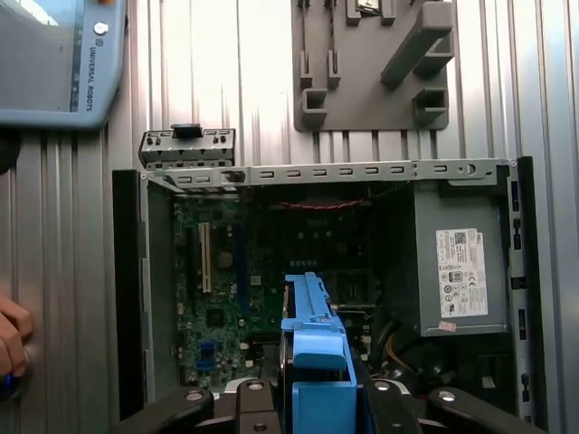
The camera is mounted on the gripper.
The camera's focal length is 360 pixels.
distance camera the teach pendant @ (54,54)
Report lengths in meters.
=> 0.440 meters.
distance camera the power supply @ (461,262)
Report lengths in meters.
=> 0.317 meters.
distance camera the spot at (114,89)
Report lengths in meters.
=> 0.443 meters.
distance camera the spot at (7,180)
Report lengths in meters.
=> 0.462 meters.
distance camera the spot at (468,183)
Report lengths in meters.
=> 0.307 meters.
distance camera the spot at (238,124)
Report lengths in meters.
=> 0.476 meters.
